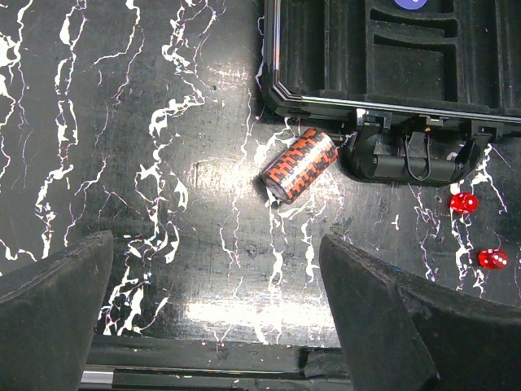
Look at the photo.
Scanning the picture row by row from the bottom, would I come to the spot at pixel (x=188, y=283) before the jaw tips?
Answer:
Yes.
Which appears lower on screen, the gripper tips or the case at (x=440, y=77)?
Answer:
The gripper tips.
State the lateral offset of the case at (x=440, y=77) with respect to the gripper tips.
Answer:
244 millimeters right.
